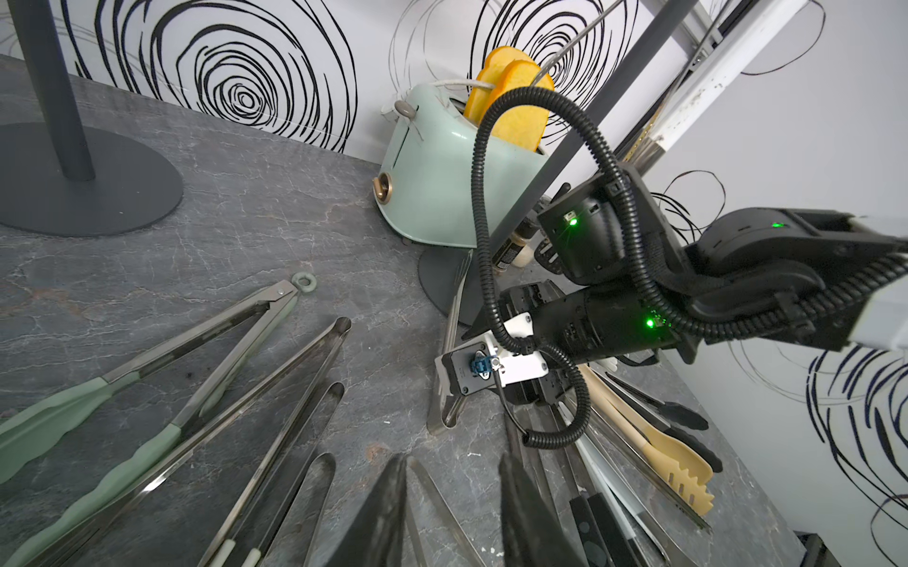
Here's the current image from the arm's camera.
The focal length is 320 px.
Q1. Would the gripper still be short of the mint-green toaster after advancing 70cm in the direction it points?
A1. No.

Q2. If I want the fingers aimed exactly at the mint-green toaster, how do I shift them without going forward?
A2. I'd say 3.6cm left and 1.6cm up.

